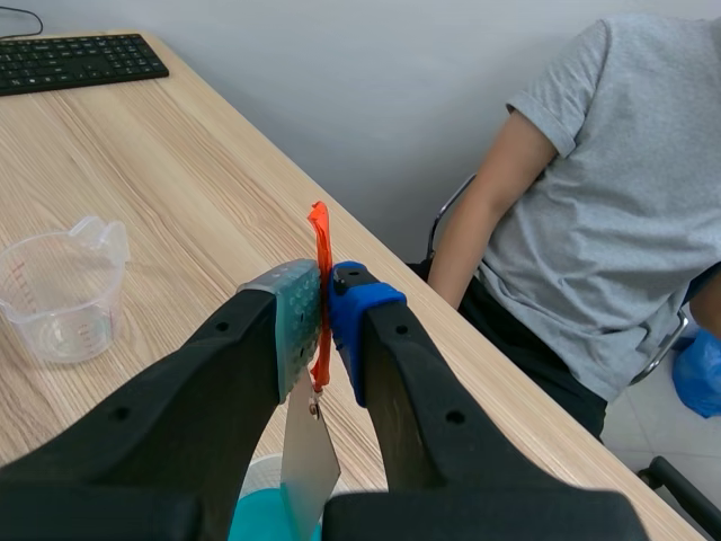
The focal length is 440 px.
Going by depth from the camera, is the point at 236,185 the nearer one relative to the point at 199,272?
No

Farther one, the point at 94,83 or the point at 544,54?
point at 544,54

What distance separates the point at 685,149 from the camera (m)? Number only.
0.636

Estimate how far from the lens the point at 70,358 is. Measure in m. Number only.
0.380

Camera distance of the point at 179,290 (m)? Number only.
0.475

